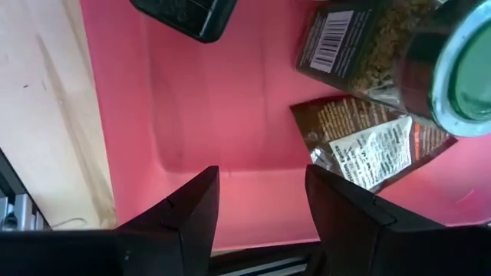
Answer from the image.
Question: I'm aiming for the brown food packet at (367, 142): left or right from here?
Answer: That's right.

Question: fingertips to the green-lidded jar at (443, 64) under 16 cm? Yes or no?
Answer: Yes.

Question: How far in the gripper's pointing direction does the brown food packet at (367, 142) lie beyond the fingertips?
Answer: Roughly 2.8 in ahead of the tips.

